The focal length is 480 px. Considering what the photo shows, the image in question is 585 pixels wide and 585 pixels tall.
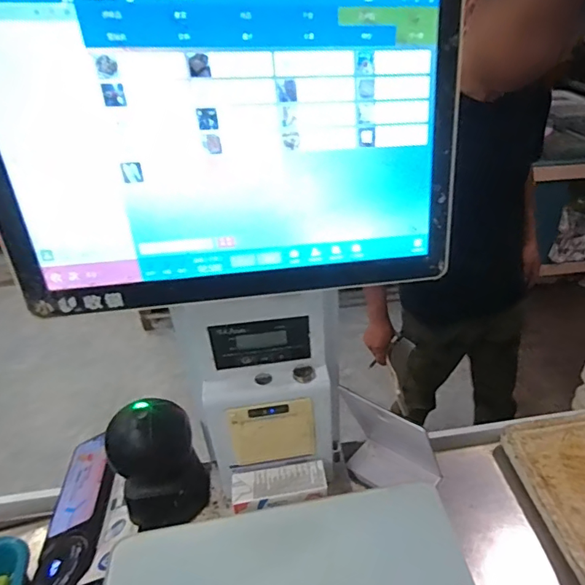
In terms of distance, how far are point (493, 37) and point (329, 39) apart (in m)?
0.639

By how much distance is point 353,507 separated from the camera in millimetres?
492

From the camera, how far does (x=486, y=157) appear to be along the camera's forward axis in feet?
3.888

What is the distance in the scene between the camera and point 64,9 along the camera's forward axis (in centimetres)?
36.7

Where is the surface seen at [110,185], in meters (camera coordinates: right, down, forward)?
(-0.137, -0.081, 0.409)

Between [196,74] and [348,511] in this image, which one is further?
[348,511]

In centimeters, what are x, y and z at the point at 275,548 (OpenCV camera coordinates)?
(-1.5, 26.0, 47.1)

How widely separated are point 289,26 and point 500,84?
0.722 m

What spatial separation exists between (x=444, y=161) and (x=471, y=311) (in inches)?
41.35

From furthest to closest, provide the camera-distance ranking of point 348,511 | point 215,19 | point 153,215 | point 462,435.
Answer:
point 462,435 → point 348,511 → point 153,215 → point 215,19

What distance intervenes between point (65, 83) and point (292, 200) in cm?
17.8

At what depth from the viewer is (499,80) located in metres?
0.918

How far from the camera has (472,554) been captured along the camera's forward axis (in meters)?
0.658

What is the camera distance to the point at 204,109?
1.285 ft

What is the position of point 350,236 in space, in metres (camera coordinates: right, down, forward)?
(0.056, -0.050, 0.438)

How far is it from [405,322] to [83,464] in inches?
37.24

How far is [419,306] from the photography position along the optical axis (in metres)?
1.389

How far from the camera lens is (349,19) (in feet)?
1.228

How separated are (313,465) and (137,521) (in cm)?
24.2

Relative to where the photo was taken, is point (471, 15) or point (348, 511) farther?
point (471, 15)

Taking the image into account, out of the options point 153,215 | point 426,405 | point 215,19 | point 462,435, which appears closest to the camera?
point 215,19

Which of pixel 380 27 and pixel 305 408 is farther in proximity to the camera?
pixel 305 408

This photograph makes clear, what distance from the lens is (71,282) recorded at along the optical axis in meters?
0.435
